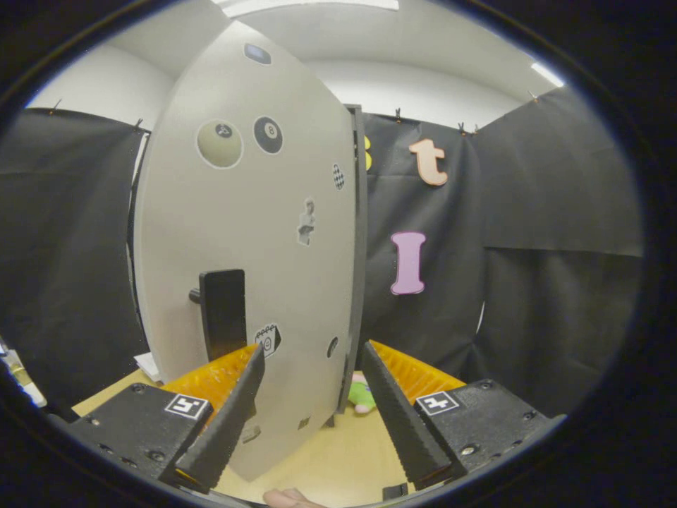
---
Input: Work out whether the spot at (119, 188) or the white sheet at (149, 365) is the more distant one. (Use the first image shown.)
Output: the spot at (119, 188)
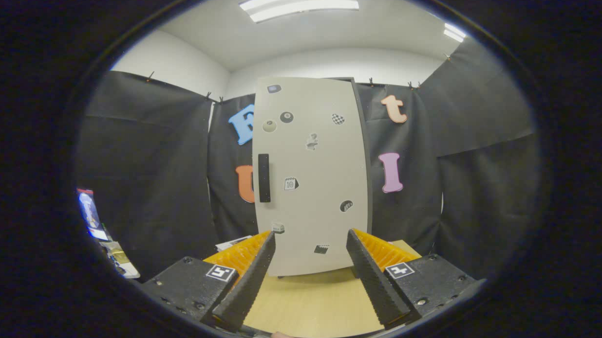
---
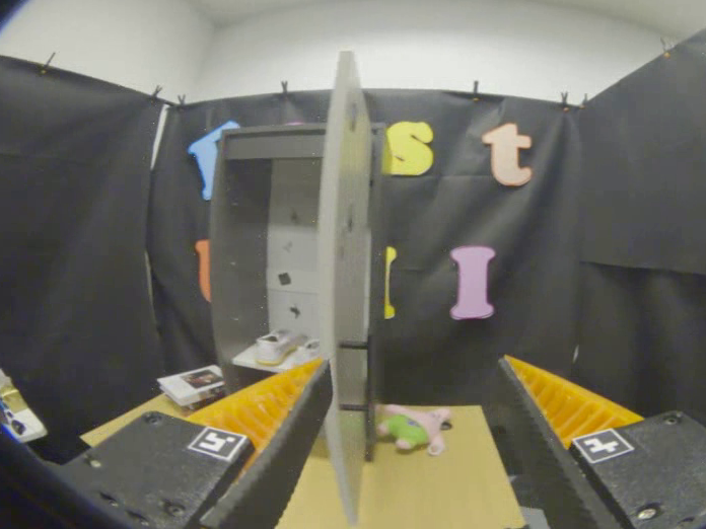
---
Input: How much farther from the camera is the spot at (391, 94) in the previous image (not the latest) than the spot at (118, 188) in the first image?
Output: 301 millimeters
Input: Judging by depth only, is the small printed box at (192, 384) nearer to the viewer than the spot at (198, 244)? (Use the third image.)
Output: yes
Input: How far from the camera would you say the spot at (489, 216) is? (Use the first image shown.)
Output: 900 millimeters
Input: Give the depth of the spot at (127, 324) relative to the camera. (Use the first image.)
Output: 692 millimeters
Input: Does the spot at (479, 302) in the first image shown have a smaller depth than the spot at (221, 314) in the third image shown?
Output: no
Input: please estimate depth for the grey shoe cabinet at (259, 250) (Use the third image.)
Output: 964 millimeters
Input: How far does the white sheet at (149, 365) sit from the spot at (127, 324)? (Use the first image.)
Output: 460 millimeters
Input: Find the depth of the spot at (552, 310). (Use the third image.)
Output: 1024 millimeters
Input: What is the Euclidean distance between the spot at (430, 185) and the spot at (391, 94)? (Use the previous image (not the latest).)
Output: 844 millimeters
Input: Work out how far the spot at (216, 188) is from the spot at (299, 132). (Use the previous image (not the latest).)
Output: 939 millimeters
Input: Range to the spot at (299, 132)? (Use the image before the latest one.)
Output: 422 millimeters
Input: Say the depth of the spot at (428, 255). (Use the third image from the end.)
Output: 944 millimeters
